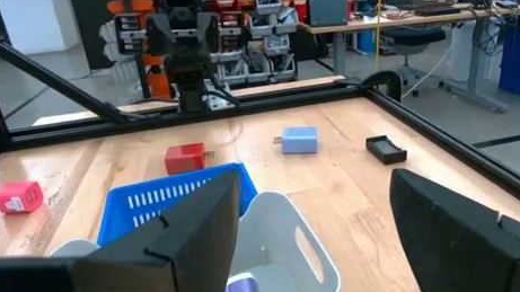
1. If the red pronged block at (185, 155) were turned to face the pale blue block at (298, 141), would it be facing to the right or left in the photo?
right
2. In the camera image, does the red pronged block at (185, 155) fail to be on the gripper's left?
no
